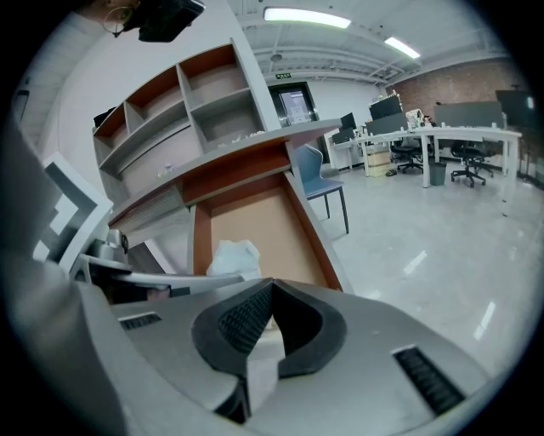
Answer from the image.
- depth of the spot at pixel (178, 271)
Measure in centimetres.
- Around 72.5 cm
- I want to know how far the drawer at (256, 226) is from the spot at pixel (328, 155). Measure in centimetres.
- Around 376.0 cm
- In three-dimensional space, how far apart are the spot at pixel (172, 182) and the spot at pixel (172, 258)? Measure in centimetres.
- Around 77.8 cm
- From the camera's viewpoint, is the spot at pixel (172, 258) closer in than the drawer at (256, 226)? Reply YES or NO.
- NO
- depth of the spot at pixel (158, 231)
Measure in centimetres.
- Around 21.8 cm
